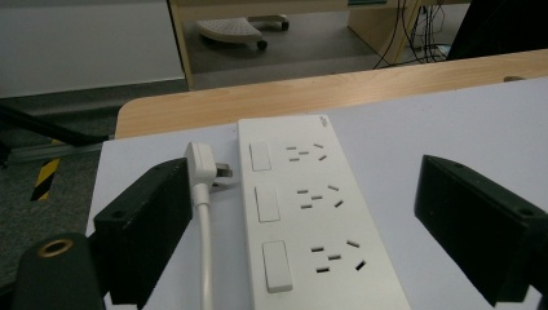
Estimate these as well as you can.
(1) Say the depth of the surface at (383, 106).
Solution: 321 millimetres
(2) distance camera the white three-outlet power strip seen at (304, 213)
Solution: 191 millimetres
(3) Which sits in front relative to the camera, the surface at (389, 106) or the surface at (502, 280)?
Solution: The surface at (502, 280)
(4) In this picture, how far from the camera is the surface at (10, 133)?
Solution: 1133 millimetres
